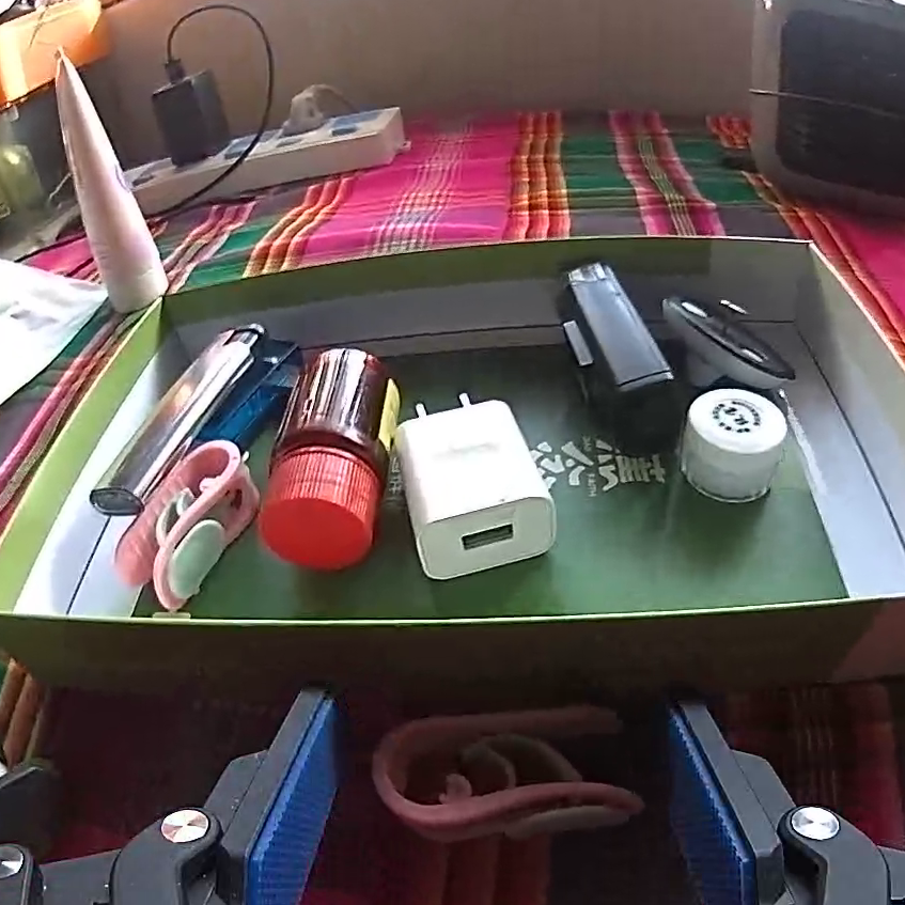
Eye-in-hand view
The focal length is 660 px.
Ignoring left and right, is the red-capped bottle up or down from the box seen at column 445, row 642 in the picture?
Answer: up
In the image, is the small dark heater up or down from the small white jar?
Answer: up
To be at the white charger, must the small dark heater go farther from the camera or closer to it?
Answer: closer
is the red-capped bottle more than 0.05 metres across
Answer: No.
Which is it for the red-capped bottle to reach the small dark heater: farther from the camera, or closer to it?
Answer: farther
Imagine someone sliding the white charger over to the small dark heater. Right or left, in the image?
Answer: right
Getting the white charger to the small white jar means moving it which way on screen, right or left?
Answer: right
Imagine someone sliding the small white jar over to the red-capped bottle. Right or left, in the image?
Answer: left
